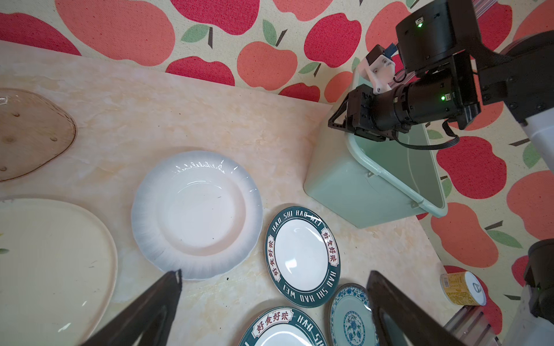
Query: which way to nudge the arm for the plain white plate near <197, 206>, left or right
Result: Left
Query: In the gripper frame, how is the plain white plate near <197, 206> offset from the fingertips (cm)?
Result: Left by 14.2 cm, down by 13.2 cm and forward by 23.2 cm
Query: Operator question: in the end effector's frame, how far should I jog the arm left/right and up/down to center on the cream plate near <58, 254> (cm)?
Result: Left by 28.3 cm and down by 12.0 cm
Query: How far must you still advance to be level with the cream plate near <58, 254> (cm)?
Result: Approximately 11.8 cm
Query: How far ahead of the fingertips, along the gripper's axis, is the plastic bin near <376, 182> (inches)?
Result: Approximately 9.6 in
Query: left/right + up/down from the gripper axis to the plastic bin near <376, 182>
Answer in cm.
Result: Right by 18.7 cm and down by 9.0 cm
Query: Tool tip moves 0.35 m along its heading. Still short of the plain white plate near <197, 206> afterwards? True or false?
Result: False
